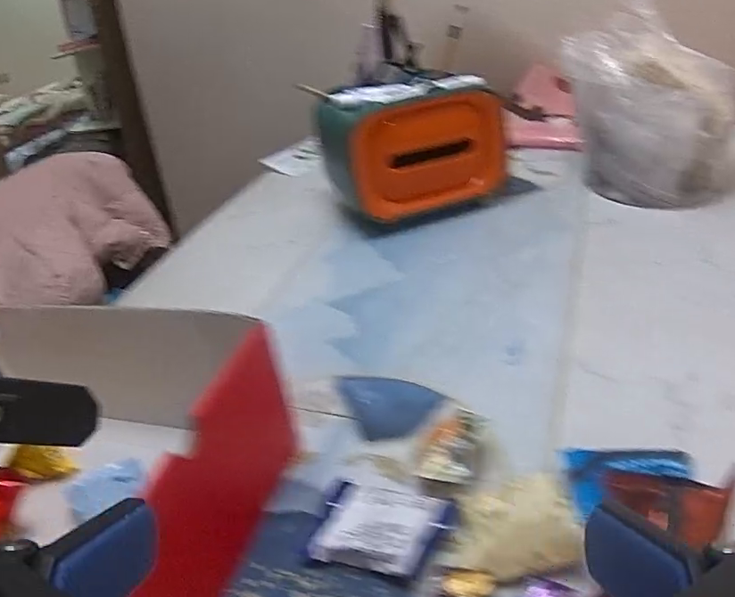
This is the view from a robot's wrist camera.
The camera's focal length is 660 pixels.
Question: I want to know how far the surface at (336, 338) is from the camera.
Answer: Approximately 22.7 in.

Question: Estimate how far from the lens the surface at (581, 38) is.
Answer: Approximately 28.6 in.

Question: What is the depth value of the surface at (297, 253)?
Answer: Approximately 28.7 in.

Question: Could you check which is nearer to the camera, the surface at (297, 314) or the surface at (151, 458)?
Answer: The surface at (151, 458).

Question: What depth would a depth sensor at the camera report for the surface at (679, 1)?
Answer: Approximately 35.8 in.

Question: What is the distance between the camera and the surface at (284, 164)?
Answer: Approximately 38.7 in.

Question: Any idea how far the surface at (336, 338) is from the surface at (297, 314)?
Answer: Approximately 2.3 in.

